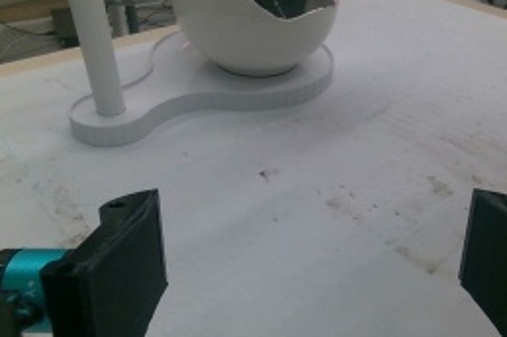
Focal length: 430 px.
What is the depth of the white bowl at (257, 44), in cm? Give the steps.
Real span: about 11.6 cm
Edge pixels: (176, 19), (321, 41)
Span in pixels = sqrt((321 - 176)^2 + (41 - 19)^2) = 147 px
Distance = focal length * real span / span in pixels = 430 * 11.6 / 147 = 33.9 cm
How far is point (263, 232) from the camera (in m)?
0.243
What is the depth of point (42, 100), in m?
0.339
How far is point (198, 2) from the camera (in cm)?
30.9
